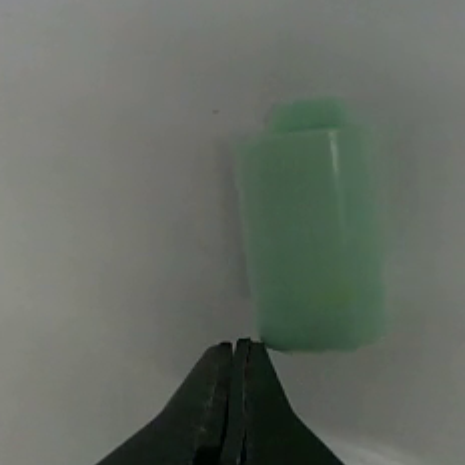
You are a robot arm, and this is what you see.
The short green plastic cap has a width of 0.025 meters.
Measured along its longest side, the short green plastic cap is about 0.047 meters.
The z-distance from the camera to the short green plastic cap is 0.138 meters.
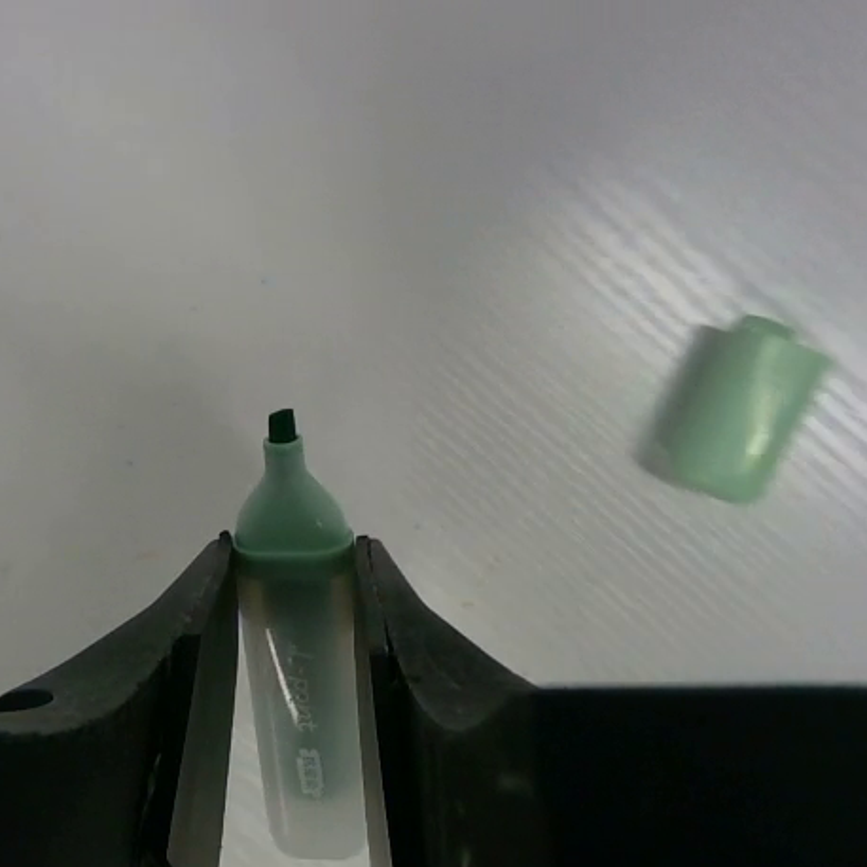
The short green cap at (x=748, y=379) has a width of 0.032 meters.
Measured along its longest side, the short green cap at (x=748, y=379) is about 0.046 meters.
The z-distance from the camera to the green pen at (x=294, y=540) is 0.145 meters.
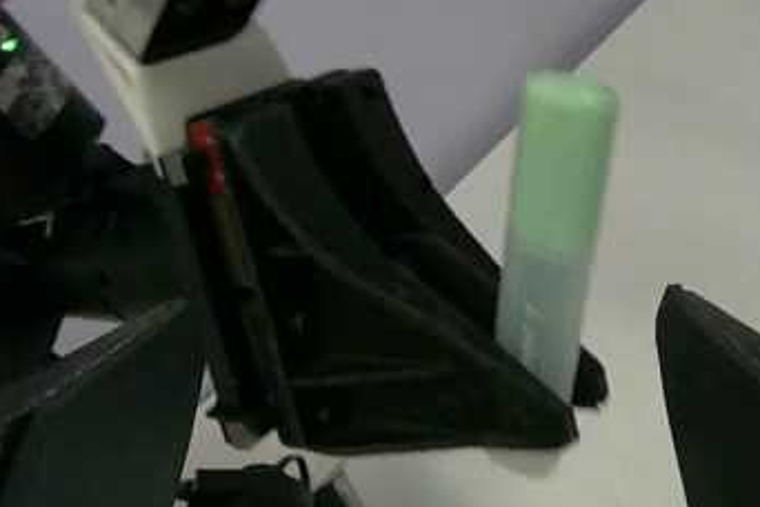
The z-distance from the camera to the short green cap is 0.197 meters.
